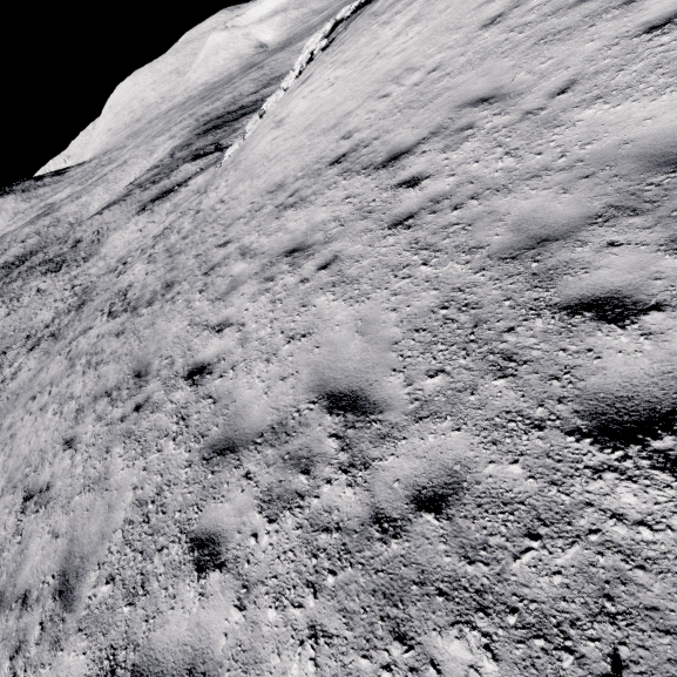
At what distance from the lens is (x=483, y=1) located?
337 inches

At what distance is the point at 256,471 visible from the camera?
3933 millimetres

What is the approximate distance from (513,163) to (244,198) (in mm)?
9101

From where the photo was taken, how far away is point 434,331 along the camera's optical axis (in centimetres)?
375

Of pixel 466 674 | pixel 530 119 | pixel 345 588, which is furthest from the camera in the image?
pixel 530 119

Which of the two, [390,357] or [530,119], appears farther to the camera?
[530,119]

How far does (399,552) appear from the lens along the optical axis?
102 inches

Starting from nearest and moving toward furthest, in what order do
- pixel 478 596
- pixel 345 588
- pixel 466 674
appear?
pixel 466 674, pixel 478 596, pixel 345 588

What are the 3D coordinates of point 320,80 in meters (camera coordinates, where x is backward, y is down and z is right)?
(-13.84, -9.43, -0.63)

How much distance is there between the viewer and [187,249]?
12842 mm

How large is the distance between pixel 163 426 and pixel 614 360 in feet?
18.6

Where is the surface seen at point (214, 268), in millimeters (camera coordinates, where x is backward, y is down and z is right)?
(-9510, -1757, -3106)

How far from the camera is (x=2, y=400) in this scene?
16.4 metres

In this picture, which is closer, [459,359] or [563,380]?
[563,380]

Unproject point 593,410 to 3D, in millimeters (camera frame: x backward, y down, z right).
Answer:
(-2485, 485, 1721)

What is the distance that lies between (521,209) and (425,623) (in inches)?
162

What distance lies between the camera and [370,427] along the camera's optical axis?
3.42 metres

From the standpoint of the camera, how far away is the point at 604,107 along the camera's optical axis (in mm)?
4553

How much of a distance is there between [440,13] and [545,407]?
11534 millimetres

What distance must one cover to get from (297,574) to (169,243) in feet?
51.4

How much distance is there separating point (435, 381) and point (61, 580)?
5184 millimetres

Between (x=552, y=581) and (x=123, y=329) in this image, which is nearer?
(x=552, y=581)

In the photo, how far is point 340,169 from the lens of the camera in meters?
8.28
